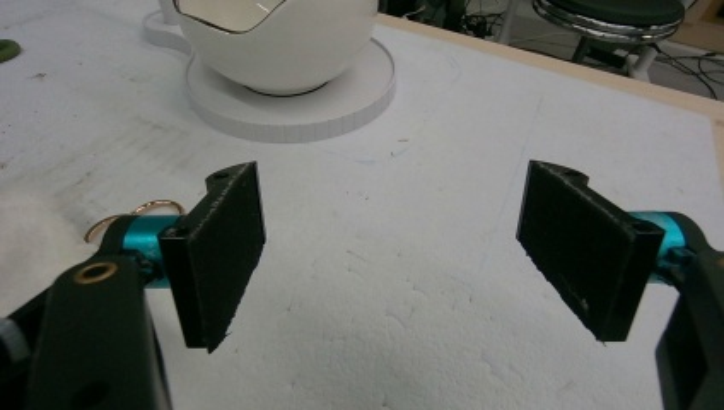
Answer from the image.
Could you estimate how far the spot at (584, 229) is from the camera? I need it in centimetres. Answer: Around 8.6 centimetres.
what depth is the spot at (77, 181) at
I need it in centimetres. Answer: Close to 22.1 centimetres.
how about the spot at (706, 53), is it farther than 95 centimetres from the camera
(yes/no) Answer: Yes
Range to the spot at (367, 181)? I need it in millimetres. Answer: Depth: 230 millimetres.
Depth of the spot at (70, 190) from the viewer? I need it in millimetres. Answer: Roughly 216 millimetres from the viewpoint.
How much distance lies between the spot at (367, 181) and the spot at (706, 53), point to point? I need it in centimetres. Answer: approx 226.0 centimetres
